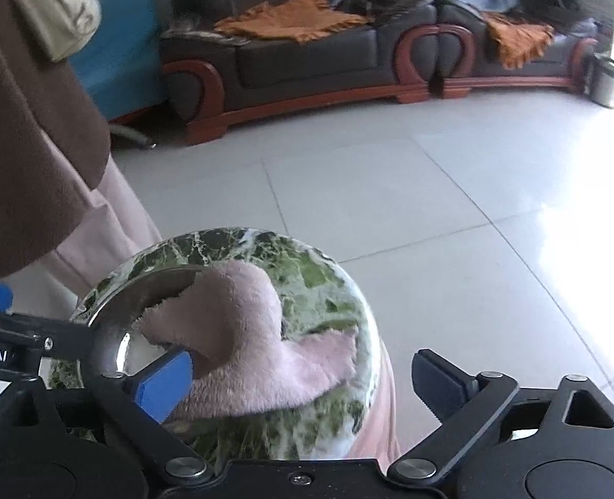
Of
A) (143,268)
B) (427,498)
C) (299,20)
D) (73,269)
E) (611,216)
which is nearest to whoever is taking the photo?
(427,498)

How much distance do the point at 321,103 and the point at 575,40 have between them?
4.689ft

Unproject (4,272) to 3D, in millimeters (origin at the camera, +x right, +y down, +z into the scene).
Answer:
(-504, 32, 509)

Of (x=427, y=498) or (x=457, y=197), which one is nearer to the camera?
(x=427, y=498)

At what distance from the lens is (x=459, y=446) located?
61 millimetres

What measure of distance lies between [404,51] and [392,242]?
97.0cm

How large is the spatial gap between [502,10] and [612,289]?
1.802m

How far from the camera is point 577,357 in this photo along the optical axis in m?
0.717

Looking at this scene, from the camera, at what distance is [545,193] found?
1.133m

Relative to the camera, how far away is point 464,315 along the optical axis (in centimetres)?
85.5

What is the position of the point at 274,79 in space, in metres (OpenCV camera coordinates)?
(-0.129, -0.700, 1.496)

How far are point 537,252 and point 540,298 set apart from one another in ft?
0.550

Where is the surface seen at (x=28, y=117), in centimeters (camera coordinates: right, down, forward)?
(-43.0, -21.1, 46.8)

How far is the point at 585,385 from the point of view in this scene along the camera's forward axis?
7.4 cm

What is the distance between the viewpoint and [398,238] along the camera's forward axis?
41.91 inches

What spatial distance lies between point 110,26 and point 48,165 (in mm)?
1423

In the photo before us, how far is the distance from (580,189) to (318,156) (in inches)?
38.57

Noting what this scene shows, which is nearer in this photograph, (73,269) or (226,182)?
(73,269)

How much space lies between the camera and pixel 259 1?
172.7 centimetres

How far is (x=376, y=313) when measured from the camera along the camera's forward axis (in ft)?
2.937

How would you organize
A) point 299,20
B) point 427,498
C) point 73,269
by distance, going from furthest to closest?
point 299,20, point 73,269, point 427,498

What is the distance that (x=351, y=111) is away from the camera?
1.659m

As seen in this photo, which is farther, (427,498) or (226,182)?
(226,182)
